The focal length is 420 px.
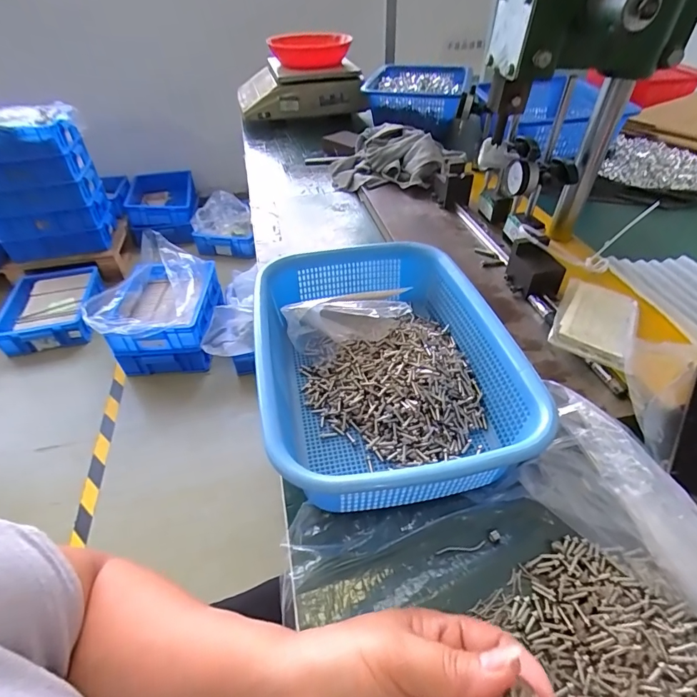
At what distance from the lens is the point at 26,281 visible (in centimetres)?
193.5

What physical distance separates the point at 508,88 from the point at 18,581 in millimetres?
564

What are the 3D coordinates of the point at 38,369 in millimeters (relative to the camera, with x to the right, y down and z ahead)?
(-1266, 86, 1726)

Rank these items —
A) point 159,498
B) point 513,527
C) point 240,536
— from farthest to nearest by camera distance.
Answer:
point 159,498 > point 240,536 > point 513,527

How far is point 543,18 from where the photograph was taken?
379 millimetres

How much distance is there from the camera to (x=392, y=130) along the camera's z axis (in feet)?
2.572

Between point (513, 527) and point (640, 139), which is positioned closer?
point (513, 527)

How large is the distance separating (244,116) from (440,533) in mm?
1130

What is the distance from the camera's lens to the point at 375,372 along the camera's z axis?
0.389 m

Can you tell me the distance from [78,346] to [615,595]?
1.903m

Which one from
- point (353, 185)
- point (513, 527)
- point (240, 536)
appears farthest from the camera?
point (240, 536)

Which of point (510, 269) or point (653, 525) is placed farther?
point (510, 269)

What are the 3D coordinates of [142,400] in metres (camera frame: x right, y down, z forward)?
(-0.738, 0.188, 1.516)

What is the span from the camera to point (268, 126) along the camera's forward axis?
111.3 centimetres

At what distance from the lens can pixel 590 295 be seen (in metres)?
0.472

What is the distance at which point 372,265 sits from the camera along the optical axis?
0.483 metres

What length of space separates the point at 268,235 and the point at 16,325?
1541mm

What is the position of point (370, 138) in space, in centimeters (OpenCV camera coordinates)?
(4.2, -39.3, 79.1)

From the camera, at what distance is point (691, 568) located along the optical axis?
27.5 cm

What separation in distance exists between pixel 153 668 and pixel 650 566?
324mm

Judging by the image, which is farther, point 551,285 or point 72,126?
point 72,126

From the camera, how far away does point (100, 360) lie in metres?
1.682

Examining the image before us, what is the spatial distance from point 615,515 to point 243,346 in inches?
51.34
